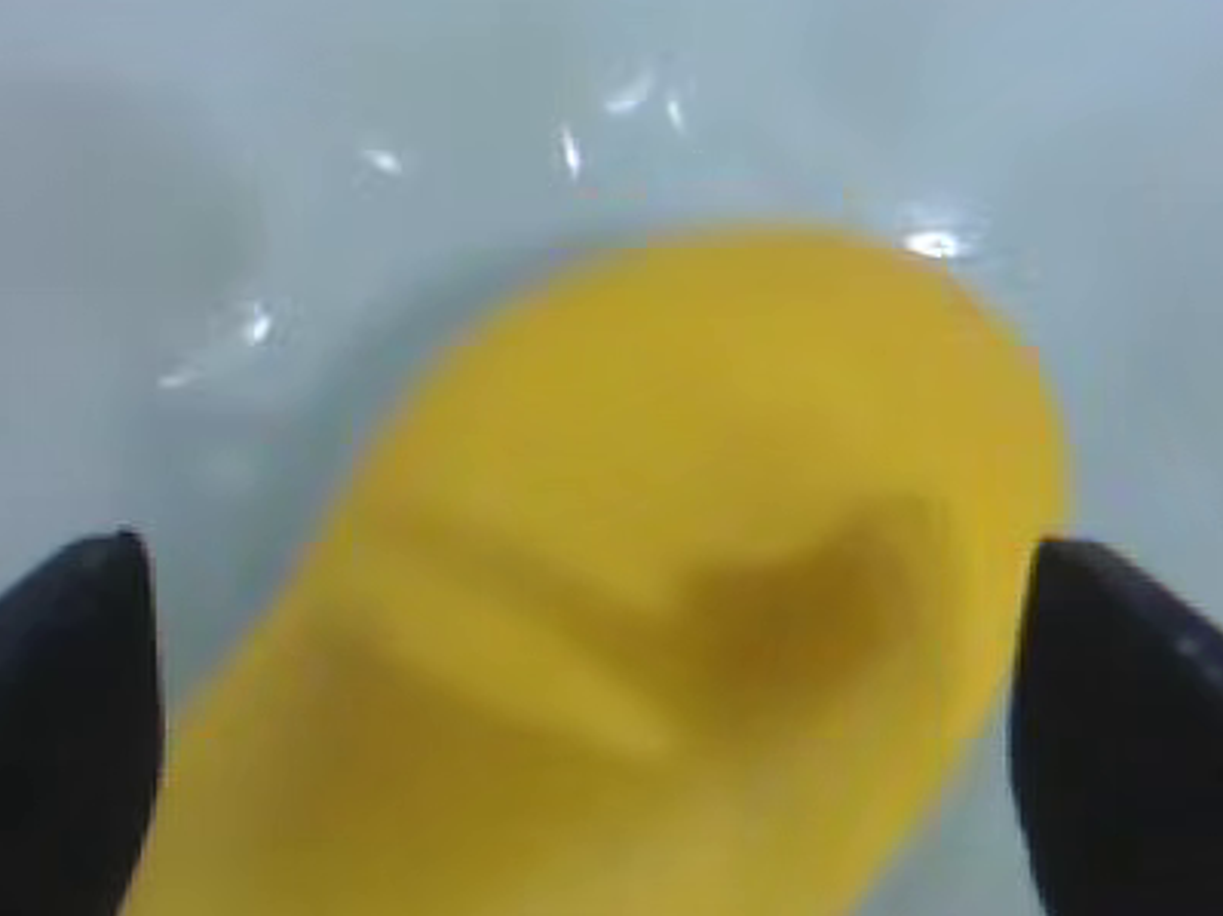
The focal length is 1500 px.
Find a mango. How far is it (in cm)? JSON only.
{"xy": [642, 605], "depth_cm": 13.6}
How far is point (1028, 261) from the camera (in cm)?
18.7
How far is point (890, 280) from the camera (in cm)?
16.2
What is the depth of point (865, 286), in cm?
16.0
